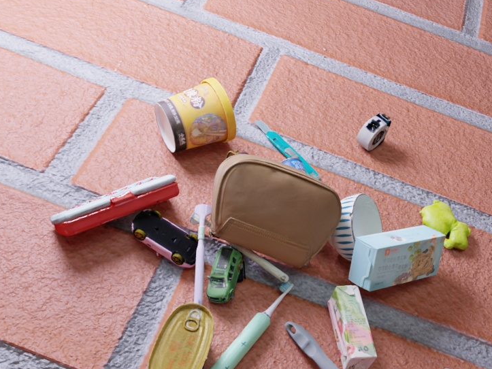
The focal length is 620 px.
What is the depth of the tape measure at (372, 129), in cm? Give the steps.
Endpoints: (386, 114), (362, 147)
Physical size ≈ 8.0 cm
Size in the image = √((386 − 362)² + (147 − 114)²) = 41 px
Distance from the camera = focal length × physical size / size in the image = 620 × 8.0 / 41 = 121.0 cm
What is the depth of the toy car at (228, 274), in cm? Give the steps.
Endpoints: (233, 247), (218, 303)
Physical size ≈ 9.0 cm
Size in the image = √((233 − 218)² + (303 − 247)²) = 58 px
Distance from the camera = focal length × physical size / size in the image = 620 × 9.0 / 58 = 96.2 cm
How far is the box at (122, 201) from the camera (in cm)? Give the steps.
Endpoints: (55, 228), (176, 181)
Physical size ≈ 20.7 cm
Size in the image = √((176 − 55)² + (228 − 181)²) = 130 px
Distance from the camera = focal length × physical size / size in the image = 620 × 20.7 / 130 = 98.7 cm
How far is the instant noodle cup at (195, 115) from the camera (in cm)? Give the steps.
Endpoints: (159, 129), (231, 104)
Physical size ≈ 13.7 cm
Size in the image = √((231 − 159)² + (129 − 104)²) = 76 px
Distance from the camera = focal length × physical size / size in the image = 620 × 13.7 / 76 = 111.8 cm
